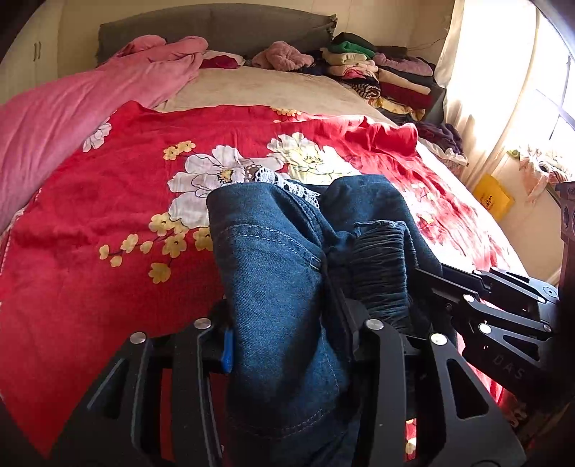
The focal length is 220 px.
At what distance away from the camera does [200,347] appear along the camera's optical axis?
0.07 metres

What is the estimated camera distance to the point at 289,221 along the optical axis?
129mm

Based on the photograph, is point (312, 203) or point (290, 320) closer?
point (290, 320)

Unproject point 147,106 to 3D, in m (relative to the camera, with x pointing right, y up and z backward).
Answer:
(-0.395, 0.347, -0.462)

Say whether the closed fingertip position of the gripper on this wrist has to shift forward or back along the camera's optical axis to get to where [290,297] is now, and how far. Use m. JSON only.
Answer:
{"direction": "back", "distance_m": 0.030}

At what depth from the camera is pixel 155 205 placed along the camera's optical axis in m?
0.22

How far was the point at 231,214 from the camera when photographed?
0.11 m

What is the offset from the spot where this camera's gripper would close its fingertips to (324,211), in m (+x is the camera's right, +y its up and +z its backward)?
(0.029, 0.048, -0.035)

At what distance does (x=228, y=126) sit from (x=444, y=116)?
189.5 cm

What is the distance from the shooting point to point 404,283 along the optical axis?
0.398ft

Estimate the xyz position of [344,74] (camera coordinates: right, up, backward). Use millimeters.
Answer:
(425, 1136, -1300)

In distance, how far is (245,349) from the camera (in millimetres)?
77

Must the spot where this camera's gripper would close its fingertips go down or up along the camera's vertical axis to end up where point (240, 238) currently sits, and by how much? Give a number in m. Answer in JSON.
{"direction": "up", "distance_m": 0.030}

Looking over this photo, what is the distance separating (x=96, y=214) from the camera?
193mm

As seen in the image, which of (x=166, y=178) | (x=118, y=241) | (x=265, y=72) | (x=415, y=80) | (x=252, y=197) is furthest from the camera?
(x=415, y=80)

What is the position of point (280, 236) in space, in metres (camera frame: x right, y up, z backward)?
(-0.003, -0.004, -0.116)

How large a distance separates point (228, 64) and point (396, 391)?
5.595 ft

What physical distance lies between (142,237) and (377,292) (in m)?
0.22

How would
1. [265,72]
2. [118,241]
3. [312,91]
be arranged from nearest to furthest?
[118,241] < [312,91] < [265,72]

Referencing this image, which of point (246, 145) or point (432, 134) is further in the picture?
point (432, 134)

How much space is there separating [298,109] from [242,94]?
22.6cm

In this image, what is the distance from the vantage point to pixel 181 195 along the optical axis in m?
0.23

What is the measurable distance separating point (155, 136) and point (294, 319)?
0.39 m

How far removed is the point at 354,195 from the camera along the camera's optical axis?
177 mm

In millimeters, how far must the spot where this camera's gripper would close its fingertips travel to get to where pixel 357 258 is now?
48

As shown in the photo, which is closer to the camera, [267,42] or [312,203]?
[312,203]

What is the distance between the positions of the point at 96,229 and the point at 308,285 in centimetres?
24.1
